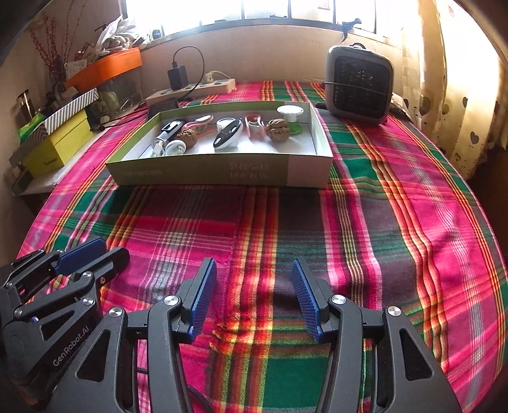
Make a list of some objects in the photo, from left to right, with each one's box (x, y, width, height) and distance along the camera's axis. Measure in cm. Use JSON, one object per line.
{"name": "shallow cardboard box", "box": [107, 101, 226, 87], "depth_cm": 15.2}
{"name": "white round lid", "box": [164, 140, 22, 16], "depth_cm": 20.5}
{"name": "black power adapter", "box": [168, 61, 21, 30], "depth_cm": 39.6}
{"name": "brown walnut", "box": [176, 129, 21, 20], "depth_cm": 21.7}
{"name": "black and white mouse", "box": [213, 119, 30, 31], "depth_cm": 20.4}
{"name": "brown walnut", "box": [265, 119, 25, 23], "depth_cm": 21.1}
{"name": "white round lid", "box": [277, 105, 27, 17], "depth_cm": 21.7}
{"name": "black portable heater", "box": [325, 46, 69, 79], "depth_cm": 22.1}

